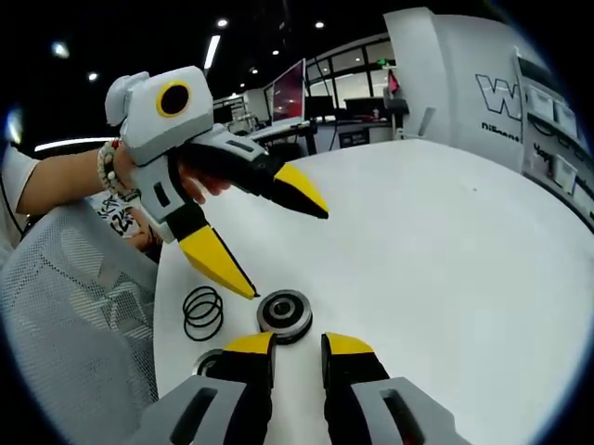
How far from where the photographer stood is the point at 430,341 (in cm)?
10.6

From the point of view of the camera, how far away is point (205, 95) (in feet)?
0.355

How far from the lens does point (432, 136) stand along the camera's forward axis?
1363 mm

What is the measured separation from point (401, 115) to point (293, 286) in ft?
7.507

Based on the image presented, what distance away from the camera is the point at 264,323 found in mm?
133

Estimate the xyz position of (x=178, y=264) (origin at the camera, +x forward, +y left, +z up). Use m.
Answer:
(0.233, 0.168, -0.041)

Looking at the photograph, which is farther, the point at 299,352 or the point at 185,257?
the point at 185,257

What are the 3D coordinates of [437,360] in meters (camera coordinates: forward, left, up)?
(0.093, -0.098, -0.089)

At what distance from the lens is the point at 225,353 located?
0.075m

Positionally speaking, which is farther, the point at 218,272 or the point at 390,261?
the point at 390,261

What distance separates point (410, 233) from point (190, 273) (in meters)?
0.271

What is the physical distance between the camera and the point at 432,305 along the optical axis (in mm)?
129

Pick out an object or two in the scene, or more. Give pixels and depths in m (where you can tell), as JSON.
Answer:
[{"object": "wheel", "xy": [284, 313], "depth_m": 0.135}, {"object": "rings", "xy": [202, 311]}]

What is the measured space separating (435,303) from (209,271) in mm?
170

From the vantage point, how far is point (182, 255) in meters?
0.251

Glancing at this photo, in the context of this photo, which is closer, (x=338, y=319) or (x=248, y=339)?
(x=248, y=339)

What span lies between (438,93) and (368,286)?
1.970 meters

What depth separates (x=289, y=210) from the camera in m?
0.297
